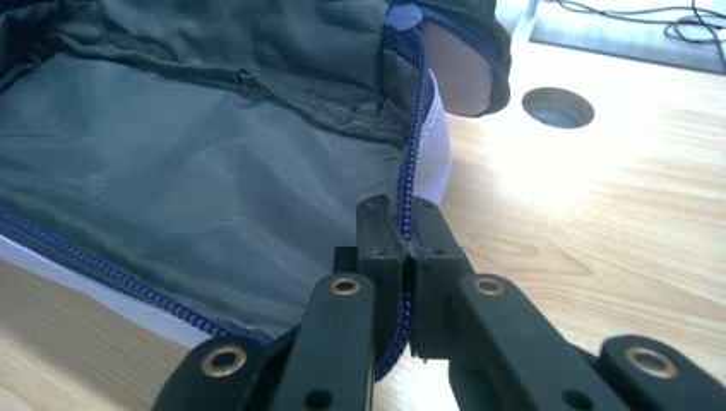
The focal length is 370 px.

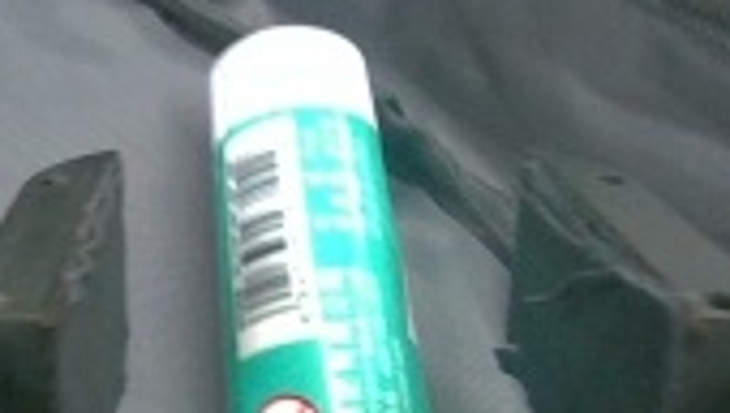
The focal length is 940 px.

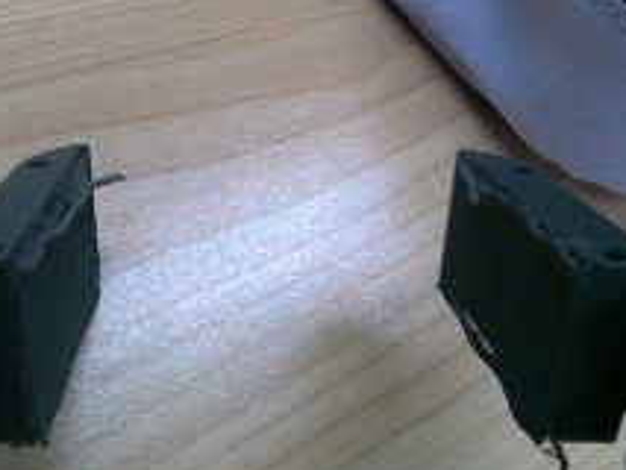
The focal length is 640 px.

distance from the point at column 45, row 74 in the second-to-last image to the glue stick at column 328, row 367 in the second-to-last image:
8.1 centimetres
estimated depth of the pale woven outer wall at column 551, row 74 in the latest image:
13.5 centimetres
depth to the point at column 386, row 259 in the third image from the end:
7.8 centimetres
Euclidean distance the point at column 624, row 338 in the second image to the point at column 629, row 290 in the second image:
0.4 centimetres
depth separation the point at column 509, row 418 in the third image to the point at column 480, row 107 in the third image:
3.6 centimetres
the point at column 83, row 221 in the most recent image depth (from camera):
8.3 centimetres
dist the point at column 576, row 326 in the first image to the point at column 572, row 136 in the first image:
13.5 centimetres
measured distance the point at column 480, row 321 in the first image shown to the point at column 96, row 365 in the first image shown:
17.7 centimetres
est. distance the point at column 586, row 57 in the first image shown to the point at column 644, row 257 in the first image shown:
19.4 centimetres
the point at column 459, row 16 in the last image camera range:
14.8 centimetres
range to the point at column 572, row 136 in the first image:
24.6 centimetres
